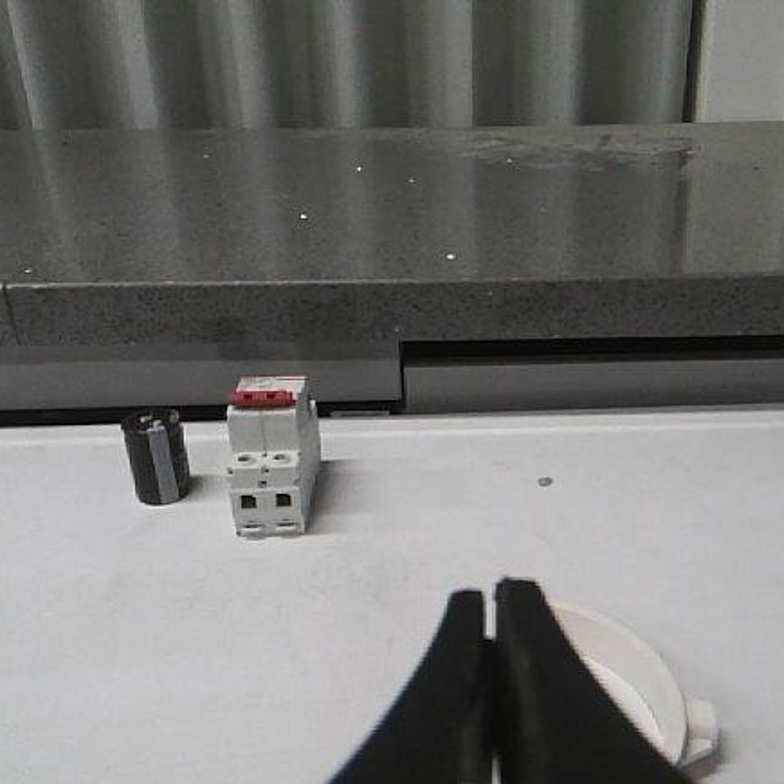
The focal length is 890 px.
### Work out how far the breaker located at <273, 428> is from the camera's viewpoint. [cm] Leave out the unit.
45.1

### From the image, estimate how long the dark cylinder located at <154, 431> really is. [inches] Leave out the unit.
2.1

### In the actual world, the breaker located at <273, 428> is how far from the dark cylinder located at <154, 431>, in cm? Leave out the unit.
7.2

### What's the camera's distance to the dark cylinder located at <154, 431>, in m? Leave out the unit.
0.474

